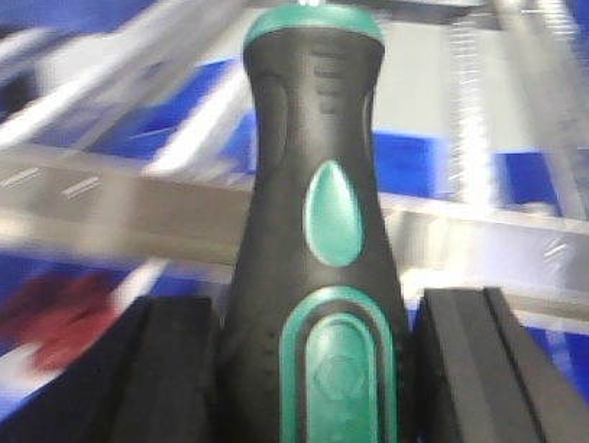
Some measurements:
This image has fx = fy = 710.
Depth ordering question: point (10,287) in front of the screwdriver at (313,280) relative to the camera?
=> No.
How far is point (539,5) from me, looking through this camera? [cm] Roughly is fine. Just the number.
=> 127
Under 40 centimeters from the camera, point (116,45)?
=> No.
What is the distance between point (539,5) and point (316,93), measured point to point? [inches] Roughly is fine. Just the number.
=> 51
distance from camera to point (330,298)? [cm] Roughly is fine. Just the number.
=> 10
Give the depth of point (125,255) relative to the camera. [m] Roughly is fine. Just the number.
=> 0.63
